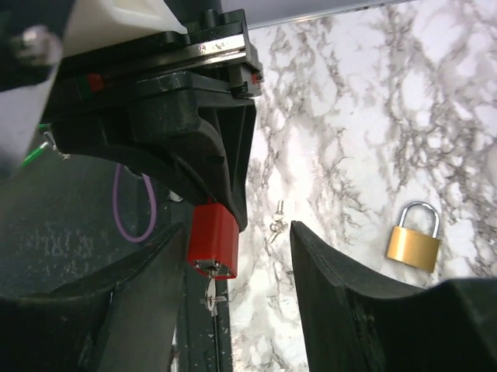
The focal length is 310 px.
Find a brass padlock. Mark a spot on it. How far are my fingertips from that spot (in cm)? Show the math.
Where the fingertips would meet: pixel (238, 228), depth ≈ 14.9 cm
Brass padlock: pixel (414, 244), depth ≈ 44.3 cm
Forward = object depth - fingertip depth = 44.3 - 14.9 = 29.4 cm
Right of the fingertips ≈ 24.6 cm
Down from the fingertips ≈ 6.4 cm
Distance = √(forward² + right² + down²) = √(29.4² + 24.6² + 6.4²) = 38.9 cm
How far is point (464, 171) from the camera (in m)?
0.476
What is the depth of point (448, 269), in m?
0.441
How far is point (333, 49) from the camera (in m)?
0.573
